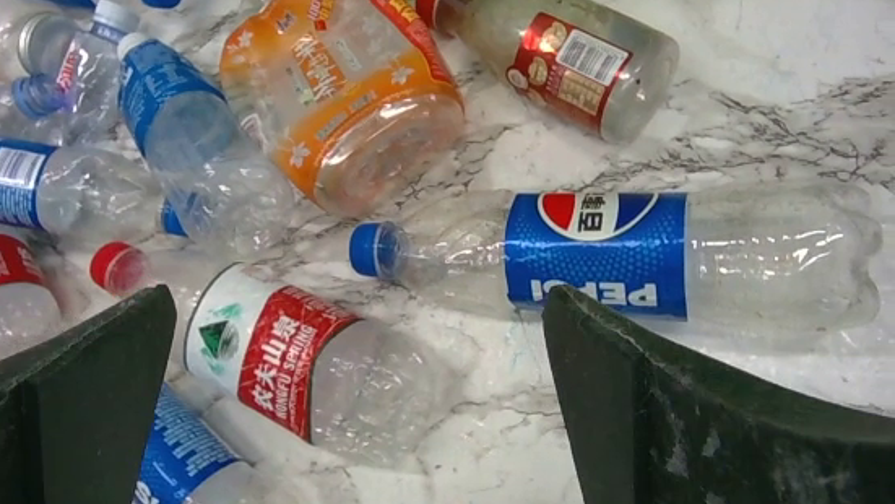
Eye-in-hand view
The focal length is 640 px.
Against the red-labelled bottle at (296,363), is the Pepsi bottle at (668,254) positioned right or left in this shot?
right
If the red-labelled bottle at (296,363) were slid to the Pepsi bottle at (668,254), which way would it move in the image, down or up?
up
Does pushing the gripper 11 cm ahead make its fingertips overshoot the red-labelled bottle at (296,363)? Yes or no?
yes
